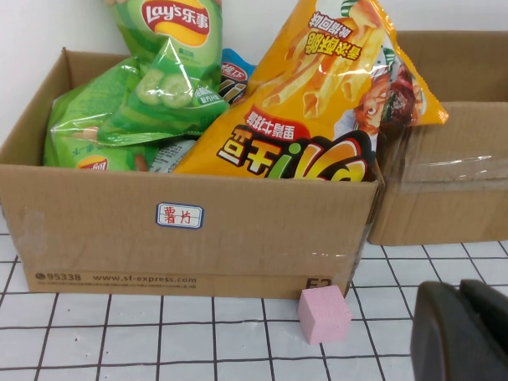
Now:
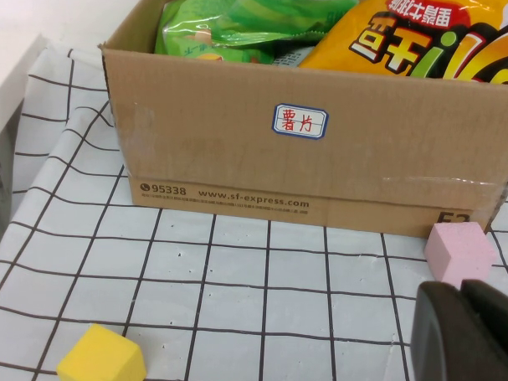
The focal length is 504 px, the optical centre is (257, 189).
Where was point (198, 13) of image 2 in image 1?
[85, 112]
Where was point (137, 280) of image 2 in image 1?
[36, 369]
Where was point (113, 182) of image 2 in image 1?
[9, 268]
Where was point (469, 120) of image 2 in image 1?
[318, 209]
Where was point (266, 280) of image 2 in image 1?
[158, 356]
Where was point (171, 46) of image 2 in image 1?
[60, 146]
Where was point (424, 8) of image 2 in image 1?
[273, 125]
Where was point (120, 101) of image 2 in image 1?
[10, 206]
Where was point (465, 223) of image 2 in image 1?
[327, 288]
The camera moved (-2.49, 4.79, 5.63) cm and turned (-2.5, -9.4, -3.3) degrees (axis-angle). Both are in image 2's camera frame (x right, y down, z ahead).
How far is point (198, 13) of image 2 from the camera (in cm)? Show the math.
Match in image 1: (85, 112)
Lens distortion: small
Corrected for the turn = (85, 112) rotated by (2.5, 9.4, 3.3) degrees = (177, 86)
Shift in y = 86 - 13 = 73 px
Pixels from centre = 86 - 189 = -103 px
Depth = (focal length * move down - pixels from centre * move ahead) / shift = (504 * 4.79 - (-103) * 5.63) / 73 = (2414.16 - (-579.89)) / 73 = 2994.05 / 73 = 41.0 cm
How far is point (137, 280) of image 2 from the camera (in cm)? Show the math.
Match in image 1: (36, 369)
Lens distortion: small
Corrected for the turn = (36, 369) rotated by (2.5, 9.4, 3.3) degrees = (122, 326)
Shift in y = 326 - 280 = 46 px
Pixels from centre = 326 - 189 = 137 px
Depth = (focal length * move down - pixels from centre * move ahead) / shift = (504 * 4.79 - 137 * 5.63) / 46 = (2414.16 - 771.31) / 46 = 1642.85 / 46 = 35.7 cm
